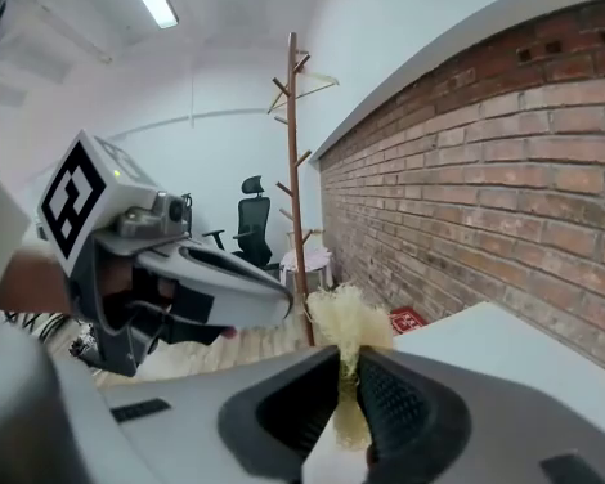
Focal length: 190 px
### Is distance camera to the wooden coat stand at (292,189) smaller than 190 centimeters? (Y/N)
Y

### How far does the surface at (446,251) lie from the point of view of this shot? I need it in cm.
51.7 centimeters

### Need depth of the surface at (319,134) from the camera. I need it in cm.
150.9 centimeters

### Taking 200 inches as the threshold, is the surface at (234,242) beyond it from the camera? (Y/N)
N

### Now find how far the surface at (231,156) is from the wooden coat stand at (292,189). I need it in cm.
202.3 centimeters

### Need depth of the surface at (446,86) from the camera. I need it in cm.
40.6 centimeters

